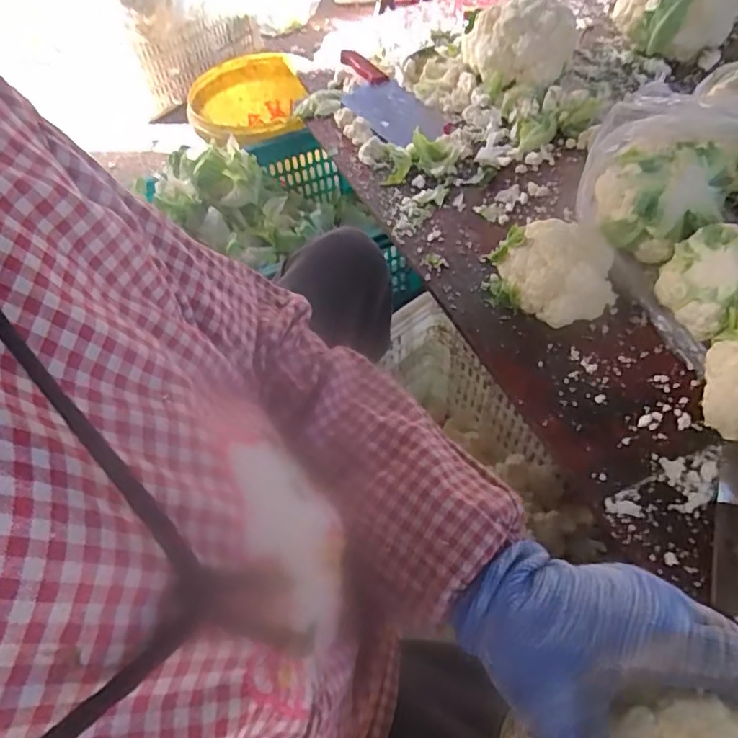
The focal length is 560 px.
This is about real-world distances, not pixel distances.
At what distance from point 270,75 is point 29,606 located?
4.324 ft

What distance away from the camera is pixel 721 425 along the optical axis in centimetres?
50.2

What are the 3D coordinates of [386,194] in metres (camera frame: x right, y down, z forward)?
(0.025, -0.246, 0.795)

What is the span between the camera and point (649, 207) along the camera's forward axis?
1.975 ft

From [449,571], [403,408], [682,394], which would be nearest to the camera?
[449,571]

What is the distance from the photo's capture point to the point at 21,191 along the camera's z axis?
16.8 cm

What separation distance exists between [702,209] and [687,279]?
3.75 inches

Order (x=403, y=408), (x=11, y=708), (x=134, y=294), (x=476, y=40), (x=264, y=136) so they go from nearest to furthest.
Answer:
(x=11, y=708) → (x=134, y=294) → (x=403, y=408) → (x=476, y=40) → (x=264, y=136)

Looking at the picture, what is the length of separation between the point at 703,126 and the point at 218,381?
24.40 inches

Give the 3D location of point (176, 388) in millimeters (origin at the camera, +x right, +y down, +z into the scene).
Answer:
(-69, 7, 199)

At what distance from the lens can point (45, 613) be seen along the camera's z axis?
0.130 m

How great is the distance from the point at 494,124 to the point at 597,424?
20.83 inches

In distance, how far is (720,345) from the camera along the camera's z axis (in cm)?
52.5

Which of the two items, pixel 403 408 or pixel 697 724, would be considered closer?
pixel 697 724

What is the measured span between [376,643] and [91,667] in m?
0.231

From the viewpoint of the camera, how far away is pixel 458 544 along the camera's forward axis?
263 mm

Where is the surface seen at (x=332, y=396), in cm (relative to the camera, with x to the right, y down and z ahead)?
(-2.1, 1.6, 32.3)

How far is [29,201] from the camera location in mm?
170

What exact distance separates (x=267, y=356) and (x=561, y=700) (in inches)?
8.70

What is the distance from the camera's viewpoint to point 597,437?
553 mm

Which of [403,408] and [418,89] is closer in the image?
[403,408]

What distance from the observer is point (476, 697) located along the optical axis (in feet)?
1.233

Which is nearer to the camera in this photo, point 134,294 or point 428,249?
point 134,294
